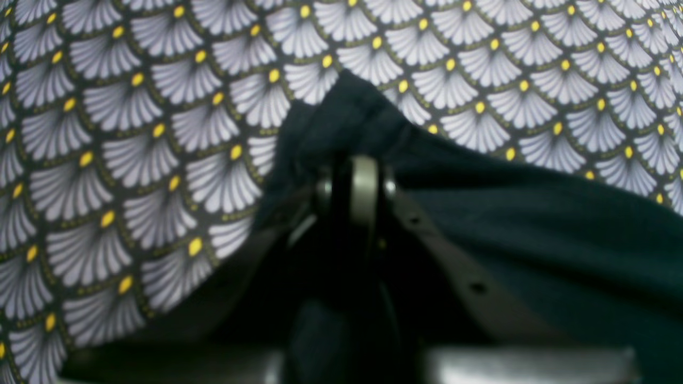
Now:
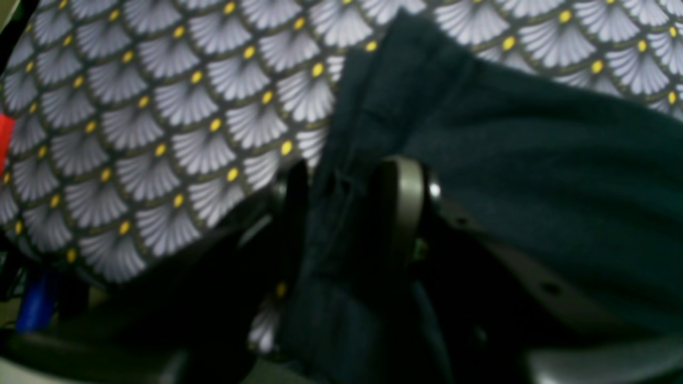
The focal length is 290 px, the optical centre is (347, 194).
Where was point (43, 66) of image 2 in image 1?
out of view
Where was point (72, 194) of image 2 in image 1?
out of view
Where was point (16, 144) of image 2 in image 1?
out of view
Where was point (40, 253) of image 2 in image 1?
out of view
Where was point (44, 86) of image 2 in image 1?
out of view
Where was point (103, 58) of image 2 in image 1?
out of view
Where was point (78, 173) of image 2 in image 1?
out of view
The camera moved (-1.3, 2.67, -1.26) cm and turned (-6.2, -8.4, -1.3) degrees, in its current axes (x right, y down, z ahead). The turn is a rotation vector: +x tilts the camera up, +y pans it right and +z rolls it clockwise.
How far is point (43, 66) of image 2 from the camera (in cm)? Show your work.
Same point in image 1: out of view, so can't triangulate
Estimated depth: about 14.5 cm
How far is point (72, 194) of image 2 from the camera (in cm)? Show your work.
Same point in image 1: out of view, so can't triangulate
Estimated depth: about 13.5 cm
